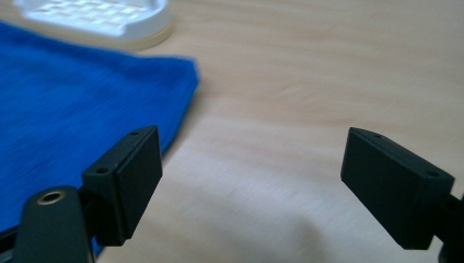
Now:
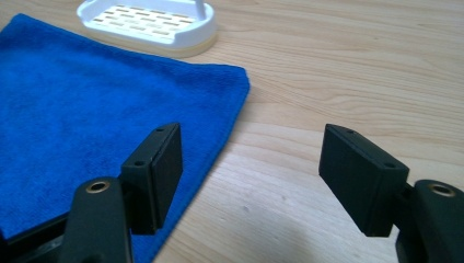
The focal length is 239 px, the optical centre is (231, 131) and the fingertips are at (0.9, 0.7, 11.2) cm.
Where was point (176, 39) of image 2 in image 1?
[127, 30]
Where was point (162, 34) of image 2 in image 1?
[113, 25]
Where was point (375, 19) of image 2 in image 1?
[333, 9]
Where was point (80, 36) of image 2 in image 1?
[20, 27]
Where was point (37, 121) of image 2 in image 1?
out of view
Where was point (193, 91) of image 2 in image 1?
[142, 85]
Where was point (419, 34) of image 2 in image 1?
[372, 24]
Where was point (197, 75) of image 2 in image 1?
[144, 68]
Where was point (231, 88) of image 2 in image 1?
[179, 82]
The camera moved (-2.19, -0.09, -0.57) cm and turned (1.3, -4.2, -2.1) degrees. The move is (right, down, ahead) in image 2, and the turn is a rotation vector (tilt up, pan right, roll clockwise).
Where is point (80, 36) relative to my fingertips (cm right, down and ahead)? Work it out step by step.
Same point in image 1: (20, 27)
Lens distortion: small
With the camera's turn undone = (20, 27) rotated by (-1.3, 4.2, 2.1) degrees = (55, 32)
Shift in x = 55 - 80 = -25 px
Pixels from centre = 55 - 231 = -176 px
Depth = (focal length * move right - pixels from centre * move ahead) / shift = (239 * (-2.19) - (-176) * (-0.57)) / (-25) = (-523.41 - 100.32) / (-25) = -623.73 / (-25) = 24.9 cm
Right of the camera ≈ -16.0 cm
Down from the camera ≈ -10.0 cm
From the fingertips = (right, down, depth) - fingertips = (-16.0, -10.0, 24.9) - (0.9, 0.7, 11.2) = (-16.9, -10.7, 13.7) cm
If I closed now, would that point be between the fingertips? no
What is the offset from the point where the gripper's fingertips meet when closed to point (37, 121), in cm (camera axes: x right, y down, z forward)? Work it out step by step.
Same point in image 1: out of view, so can't triangulate
Estimated depth ≈ 18.9 cm
Right of the camera ≈ -15.5 cm
Down from the camera ≈ -0.8 cm
From the fingertips = (right, down, depth) - fingertips = (-15.5, -0.8, 18.9) - (0.9, 0.7, 11.2) = (-16.4, -1.5, 7.7) cm
If I closed now, would that point be between the fingertips? no
